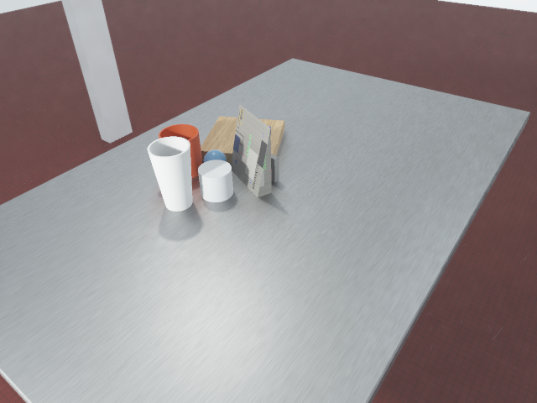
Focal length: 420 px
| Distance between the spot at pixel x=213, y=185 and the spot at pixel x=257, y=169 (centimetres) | 8 |
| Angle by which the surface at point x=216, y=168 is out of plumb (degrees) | 90 |
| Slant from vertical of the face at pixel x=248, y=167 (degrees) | 13 |
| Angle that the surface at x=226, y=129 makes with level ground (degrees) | 0 |
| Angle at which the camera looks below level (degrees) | 37 |
